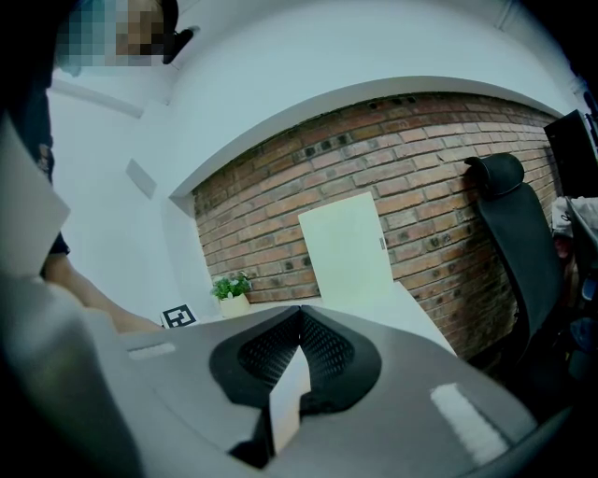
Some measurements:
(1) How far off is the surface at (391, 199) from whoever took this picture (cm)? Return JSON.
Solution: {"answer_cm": 43.1}
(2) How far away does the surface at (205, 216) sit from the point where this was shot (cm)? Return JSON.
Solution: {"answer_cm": 69.5}
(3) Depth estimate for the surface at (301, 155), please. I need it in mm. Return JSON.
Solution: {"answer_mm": 515}
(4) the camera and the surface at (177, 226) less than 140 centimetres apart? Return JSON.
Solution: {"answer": true}
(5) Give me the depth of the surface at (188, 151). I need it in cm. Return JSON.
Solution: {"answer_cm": 50.8}
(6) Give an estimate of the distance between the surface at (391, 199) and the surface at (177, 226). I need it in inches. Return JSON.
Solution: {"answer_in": 39.3}
